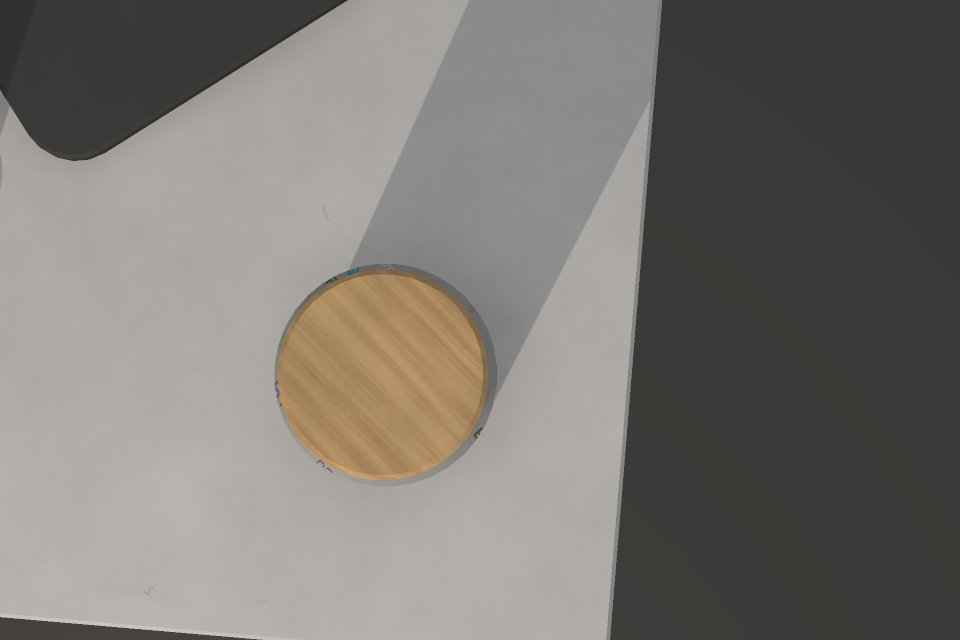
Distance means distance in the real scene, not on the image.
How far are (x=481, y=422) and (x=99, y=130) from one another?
0.848ft

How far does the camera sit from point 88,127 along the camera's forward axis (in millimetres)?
788

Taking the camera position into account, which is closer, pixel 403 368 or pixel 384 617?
pixel 403 368

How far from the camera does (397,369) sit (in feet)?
2.099

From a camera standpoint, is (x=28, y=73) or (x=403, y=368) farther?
(x=28, y=73)

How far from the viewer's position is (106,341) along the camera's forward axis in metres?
0.794

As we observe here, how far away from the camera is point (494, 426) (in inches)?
31.17

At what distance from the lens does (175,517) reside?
2.592 feet

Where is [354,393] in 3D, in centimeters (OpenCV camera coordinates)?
(-4.8, 2.8, 63.9)

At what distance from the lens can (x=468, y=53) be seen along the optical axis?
79.9 cm

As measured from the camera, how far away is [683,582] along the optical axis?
1.486 metres

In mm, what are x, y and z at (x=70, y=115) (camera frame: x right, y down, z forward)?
(-194, -97, 788)

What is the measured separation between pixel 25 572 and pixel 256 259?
7.26 inches

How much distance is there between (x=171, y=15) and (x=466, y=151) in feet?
0.506

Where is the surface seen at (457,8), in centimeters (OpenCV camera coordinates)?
(-1.1, -15.0, 80.0)

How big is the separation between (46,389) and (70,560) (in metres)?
0.082

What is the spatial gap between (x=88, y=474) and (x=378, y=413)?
0.215 m

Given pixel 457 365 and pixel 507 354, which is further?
pixel 507 354

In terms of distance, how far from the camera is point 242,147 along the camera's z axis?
797mm

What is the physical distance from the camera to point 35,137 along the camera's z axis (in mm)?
788

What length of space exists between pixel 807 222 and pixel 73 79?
0.863m
